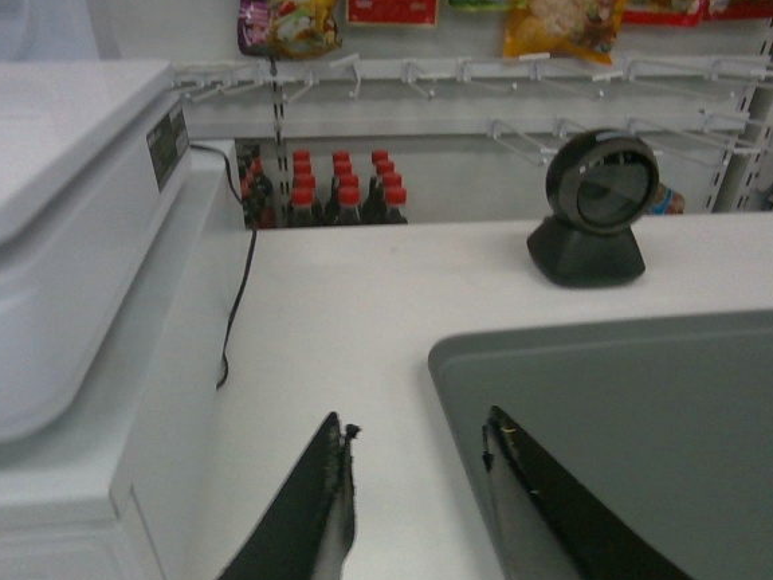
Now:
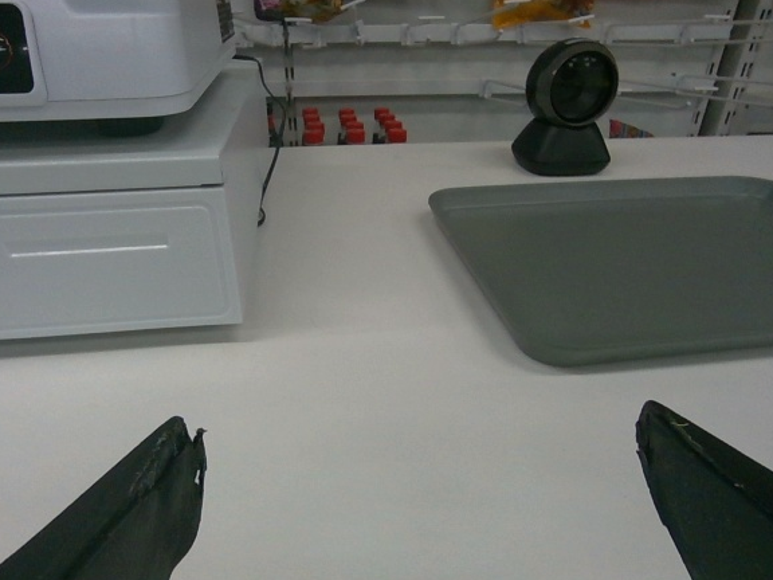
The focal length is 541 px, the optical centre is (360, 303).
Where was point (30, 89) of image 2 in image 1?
out of view
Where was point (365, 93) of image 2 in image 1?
[362, 133]
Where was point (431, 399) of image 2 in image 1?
out of view
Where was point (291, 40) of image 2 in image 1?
[280, 78]
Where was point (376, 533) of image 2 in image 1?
out of view
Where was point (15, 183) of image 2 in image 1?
out of view
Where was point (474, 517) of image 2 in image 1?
out of view
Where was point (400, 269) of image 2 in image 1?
[388, 481]
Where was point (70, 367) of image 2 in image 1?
out of view
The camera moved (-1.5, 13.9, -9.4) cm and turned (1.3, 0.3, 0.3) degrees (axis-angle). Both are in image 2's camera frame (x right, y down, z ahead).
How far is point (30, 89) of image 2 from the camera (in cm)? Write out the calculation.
In image 1: out of view, so can't triangulate
Estimated depth ≈ 24.6 cm
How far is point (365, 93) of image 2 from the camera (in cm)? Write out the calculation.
In image 1: (362, 133)
Lens distortion: small
Without the rotation = (362, 133) rotated by (-1.3, -0.3, -0.3) degrees = (358, 146)
Parallax in y = 146 - 93 = 53 px
Pixels from centre = 146 - 303 = -157 px
Depth = (focal length × move down - pixels from centre × move ahead) / parallax = (541 × 13.9 - (-157) × (-9.4)) / 53 = (7519.9 - 1475.8) / 53 = 6044.1 / 53 = 114.0 cm
